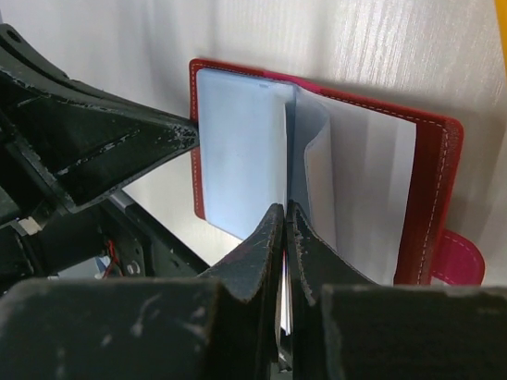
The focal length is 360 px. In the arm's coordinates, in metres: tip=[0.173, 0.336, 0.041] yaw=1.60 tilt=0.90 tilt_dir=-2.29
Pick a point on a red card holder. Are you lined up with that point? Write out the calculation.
Red card holder: pixel (432, 251)
Where the gripper would land, going straight down: (312, 198)
Gap right in the picture ~ 0.051 m
Gap up in the picture ~ -0.010 m
Picture right, in the arm's axes = (cos(yaw), sin(yaw)) = (cos(1.60), sin(1.60)) = (-0.029, 1.000)
Picture up, in the arm's axes = (-sin(yaw), cos(yaw)) = (-1.000, -0.029)
Move = gap right * picture right + gap up * picture up = 0.051 * (-0.029, 1.000) + (-0.010) * (-1.000, -0.029) = (0.009, 0.051) m
Target = tip + move = (0.173, 0.336) + (0.009, 0.051) = (0.182, 0.387) m
Length of the move = sqrt(0.009**2 + 0.051**2) = 0.052 m
Lined up (within 0.02 m)? 0.052 >= 0.02, so no
